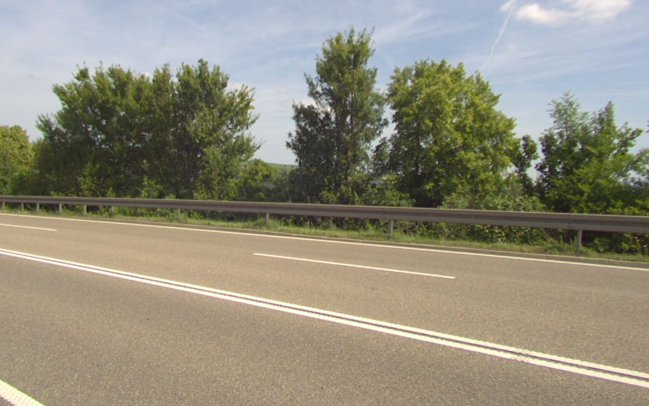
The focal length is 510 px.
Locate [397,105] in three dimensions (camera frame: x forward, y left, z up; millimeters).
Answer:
(18794, -2593, 3426)

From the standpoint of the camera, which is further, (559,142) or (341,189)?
(341,189)

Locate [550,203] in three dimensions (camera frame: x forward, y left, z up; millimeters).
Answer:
(14261, -5795, 22)

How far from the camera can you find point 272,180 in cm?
2150

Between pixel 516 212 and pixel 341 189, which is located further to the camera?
pixel 341 189

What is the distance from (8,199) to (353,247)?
66.6ft

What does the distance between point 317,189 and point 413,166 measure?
10.5 ft

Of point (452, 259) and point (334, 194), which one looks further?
point (334, 194)

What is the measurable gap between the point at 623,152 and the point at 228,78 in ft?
48.3

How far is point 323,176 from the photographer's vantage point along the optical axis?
1746 cm

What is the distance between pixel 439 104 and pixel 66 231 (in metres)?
12.3

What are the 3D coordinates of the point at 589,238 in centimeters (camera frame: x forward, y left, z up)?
(1367, -640, -82)

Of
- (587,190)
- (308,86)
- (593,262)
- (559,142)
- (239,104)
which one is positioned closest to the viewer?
(593,262)

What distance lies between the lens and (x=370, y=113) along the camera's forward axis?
53.4 ft

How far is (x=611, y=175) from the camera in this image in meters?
13.1

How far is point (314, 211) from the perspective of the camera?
1426 centimetres

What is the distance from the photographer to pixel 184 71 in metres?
23.4

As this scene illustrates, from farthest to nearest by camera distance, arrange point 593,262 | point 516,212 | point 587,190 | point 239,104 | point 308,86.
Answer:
point 239,104 > point 308,86 > point 587,190 > point 516,212 > point 593,262

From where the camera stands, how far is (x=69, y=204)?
68.9 feet

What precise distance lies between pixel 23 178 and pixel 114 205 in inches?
480

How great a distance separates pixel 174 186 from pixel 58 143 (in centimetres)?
970

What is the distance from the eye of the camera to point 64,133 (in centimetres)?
2649

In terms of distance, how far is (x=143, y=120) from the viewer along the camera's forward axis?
24.7 metres
